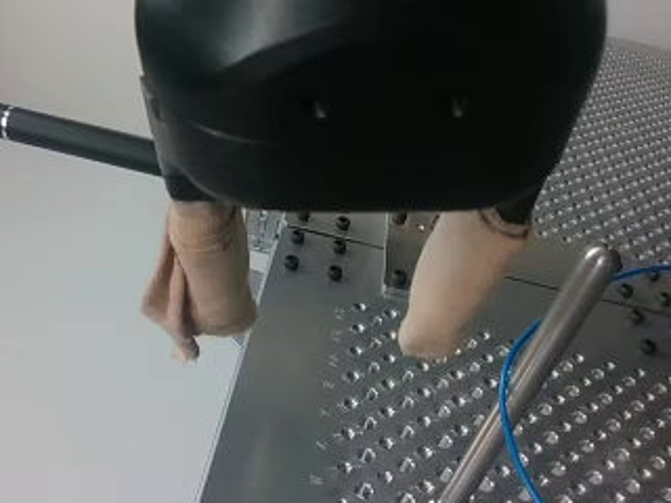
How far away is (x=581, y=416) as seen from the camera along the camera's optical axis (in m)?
0.37

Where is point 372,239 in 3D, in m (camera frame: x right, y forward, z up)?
(0.026, 0.463, 0.008)

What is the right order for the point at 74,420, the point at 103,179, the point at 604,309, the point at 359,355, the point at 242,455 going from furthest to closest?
the point at 103,179 > the point at 74,420 > the point at 604,309 > the point at 359,355 > the point at 242,455

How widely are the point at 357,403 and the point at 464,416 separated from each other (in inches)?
2.35

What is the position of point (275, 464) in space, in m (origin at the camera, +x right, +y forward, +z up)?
(-0.028, 0.299, -0.101)

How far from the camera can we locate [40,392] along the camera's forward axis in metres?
1.17

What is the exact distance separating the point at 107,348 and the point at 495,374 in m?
1.07

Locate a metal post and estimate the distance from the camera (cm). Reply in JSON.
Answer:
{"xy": [533, 367], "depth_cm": 23.7}

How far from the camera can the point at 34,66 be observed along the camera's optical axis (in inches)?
68.14

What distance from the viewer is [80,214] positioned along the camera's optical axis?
160.6cm

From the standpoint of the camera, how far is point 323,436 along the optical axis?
31.7 centimetres

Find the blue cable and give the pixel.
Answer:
(504, 399)

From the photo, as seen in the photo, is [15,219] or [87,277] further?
[15,219]

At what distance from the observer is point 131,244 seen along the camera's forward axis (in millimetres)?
1559

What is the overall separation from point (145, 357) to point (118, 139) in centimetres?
82.7

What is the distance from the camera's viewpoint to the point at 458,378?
37.6cm

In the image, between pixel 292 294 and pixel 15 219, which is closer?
pixel 292 294

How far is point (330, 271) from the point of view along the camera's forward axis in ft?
1.37

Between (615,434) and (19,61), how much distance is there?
181.4cm
